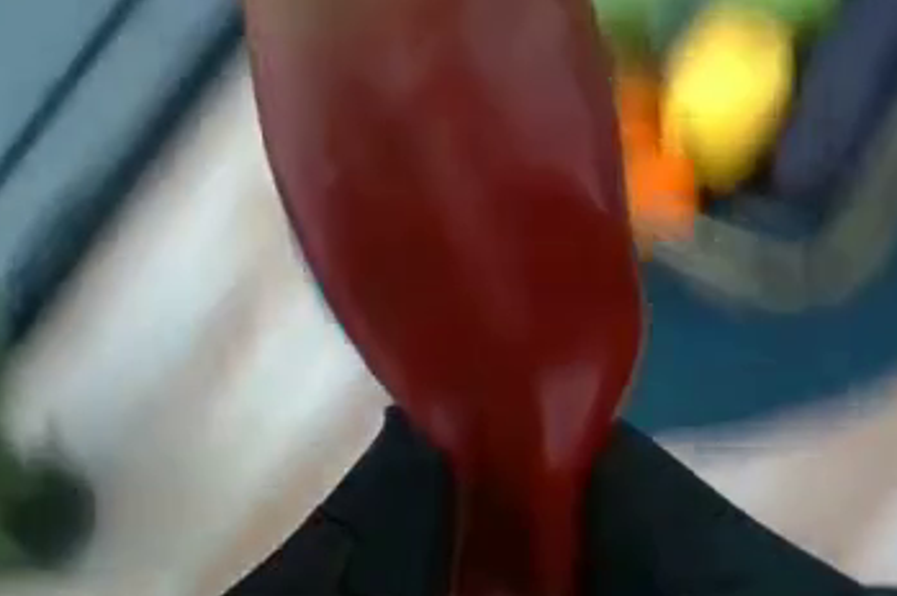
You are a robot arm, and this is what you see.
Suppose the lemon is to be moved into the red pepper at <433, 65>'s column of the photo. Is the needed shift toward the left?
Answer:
Yes.
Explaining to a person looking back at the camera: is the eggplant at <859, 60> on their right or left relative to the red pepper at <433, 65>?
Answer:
Left.
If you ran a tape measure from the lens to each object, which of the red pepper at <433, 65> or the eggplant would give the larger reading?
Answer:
The eggplant.
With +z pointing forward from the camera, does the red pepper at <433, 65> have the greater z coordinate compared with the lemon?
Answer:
No.
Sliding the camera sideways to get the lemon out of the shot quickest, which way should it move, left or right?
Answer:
Left.
